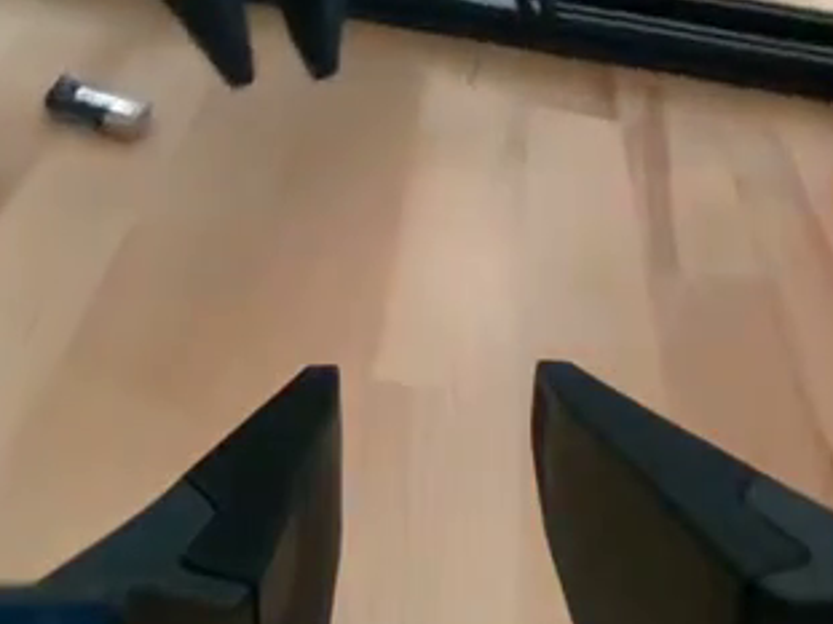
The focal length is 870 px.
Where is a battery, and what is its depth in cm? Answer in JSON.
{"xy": [81, 105], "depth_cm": 35.4}
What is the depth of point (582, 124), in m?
0.40
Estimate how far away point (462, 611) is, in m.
0.21
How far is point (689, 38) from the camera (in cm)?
43.9
